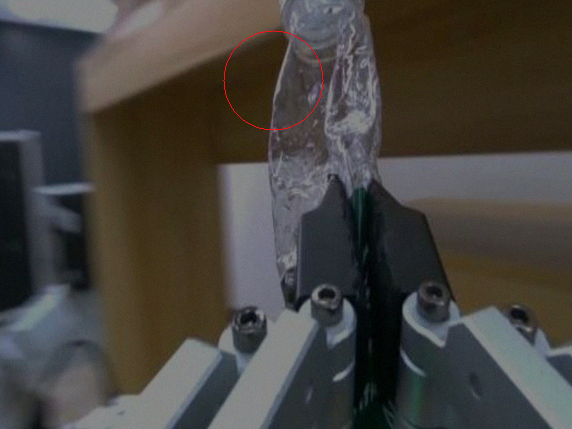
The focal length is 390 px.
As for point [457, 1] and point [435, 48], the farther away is point [435, 48].
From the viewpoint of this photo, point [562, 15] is 0.24 m away.
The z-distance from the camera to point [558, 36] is 0.24 m.
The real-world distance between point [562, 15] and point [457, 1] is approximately 0.07 m.
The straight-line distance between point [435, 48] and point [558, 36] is 0.09 m.
